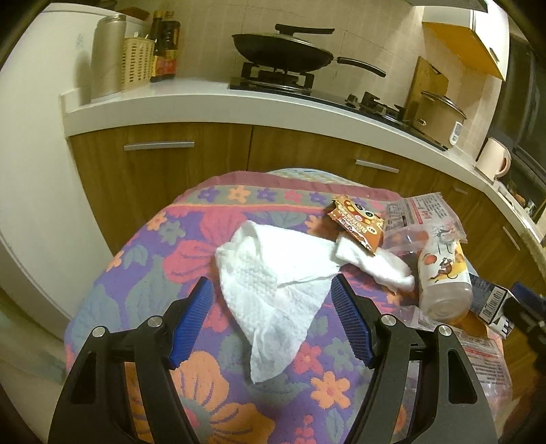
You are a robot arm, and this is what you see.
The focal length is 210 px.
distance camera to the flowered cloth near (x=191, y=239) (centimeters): 20
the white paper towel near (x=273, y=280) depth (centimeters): 17
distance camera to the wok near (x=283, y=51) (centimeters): 41
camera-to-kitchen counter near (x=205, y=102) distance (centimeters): 29
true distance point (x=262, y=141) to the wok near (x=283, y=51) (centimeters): 30
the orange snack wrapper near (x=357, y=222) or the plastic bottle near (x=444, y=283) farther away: orange snack wrapper
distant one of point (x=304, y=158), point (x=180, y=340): point (x=304, y=158)
